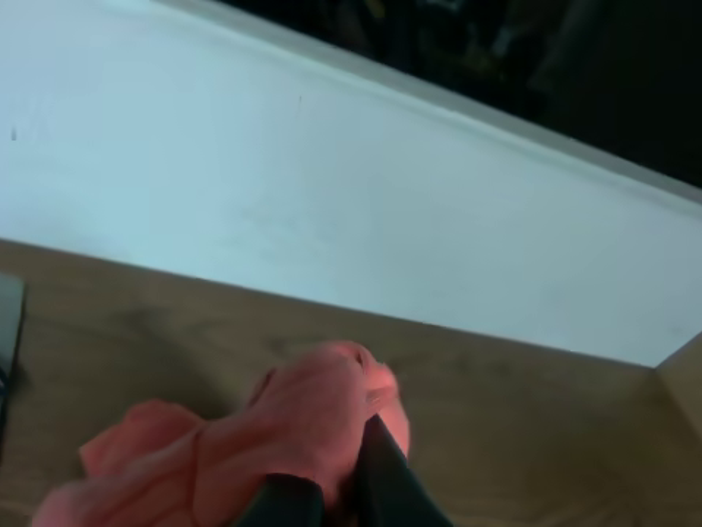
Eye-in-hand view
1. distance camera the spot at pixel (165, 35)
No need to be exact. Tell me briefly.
About 495 mm from the camera.
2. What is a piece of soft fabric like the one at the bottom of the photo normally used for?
Wiping or drying things
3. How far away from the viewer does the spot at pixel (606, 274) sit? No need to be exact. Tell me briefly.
Around 837 mm.
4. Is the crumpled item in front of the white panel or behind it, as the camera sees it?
Front
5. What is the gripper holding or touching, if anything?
The dark gripper fingers at the bottom edge appear to be touching a coral-coloured cloth.
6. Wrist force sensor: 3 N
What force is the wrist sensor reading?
3 N
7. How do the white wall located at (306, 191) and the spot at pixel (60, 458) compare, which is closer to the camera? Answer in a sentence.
It looks like the spot at pixel (60, 458) is nearer.
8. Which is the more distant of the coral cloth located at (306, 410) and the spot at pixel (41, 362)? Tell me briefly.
Probably the spot at pixel (41, 362).
